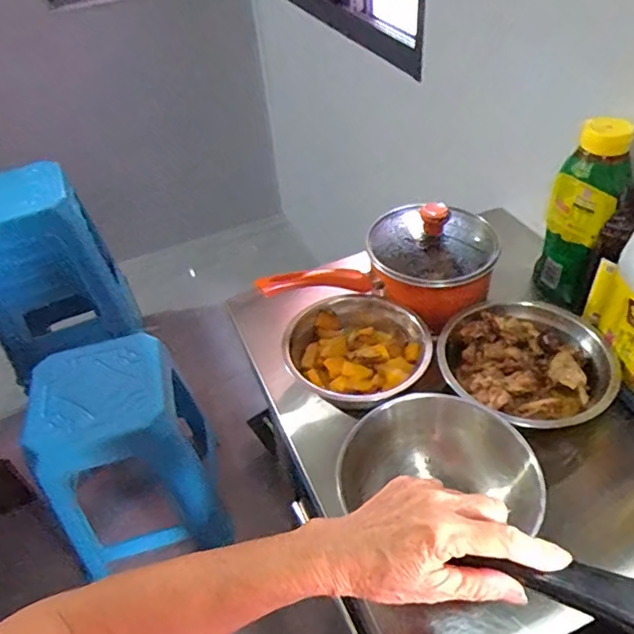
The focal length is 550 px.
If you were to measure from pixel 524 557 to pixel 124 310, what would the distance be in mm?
1652

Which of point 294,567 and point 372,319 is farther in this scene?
point 372,319

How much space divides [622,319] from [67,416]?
39.85 inches

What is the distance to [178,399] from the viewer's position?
1402 millimetres

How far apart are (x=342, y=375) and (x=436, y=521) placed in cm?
34.1

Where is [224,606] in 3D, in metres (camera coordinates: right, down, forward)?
(-0.059, 0.184, 0.353)

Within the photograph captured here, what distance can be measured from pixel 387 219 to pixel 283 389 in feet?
3.804

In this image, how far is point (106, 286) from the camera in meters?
1.698

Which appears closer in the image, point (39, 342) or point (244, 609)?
point (244, 609)

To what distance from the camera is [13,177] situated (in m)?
1.462

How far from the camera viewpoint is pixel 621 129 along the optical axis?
0.650 m

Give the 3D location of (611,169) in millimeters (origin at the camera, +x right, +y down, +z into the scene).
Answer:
(343, -171, 645)

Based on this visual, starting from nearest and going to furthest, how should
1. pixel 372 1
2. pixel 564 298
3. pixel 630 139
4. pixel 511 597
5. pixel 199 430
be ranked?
1. pixel 511 597
2. pixel 630 139
3. pixel 564 298
4. pixel 372 1
5. pixel 199 430

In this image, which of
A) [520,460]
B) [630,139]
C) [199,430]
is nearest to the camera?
[520,460]

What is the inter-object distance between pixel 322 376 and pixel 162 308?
1548 millimetres

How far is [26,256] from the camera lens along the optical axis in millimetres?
1459

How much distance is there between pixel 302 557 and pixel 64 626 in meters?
0.154

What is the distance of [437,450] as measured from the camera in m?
0.563

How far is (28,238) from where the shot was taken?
55.78 inches

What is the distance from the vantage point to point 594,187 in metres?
0.666

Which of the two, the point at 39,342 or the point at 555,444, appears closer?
the point at 555,444

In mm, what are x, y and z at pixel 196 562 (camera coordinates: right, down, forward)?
(-81, 165, 372)

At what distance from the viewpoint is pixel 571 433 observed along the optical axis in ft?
2.147
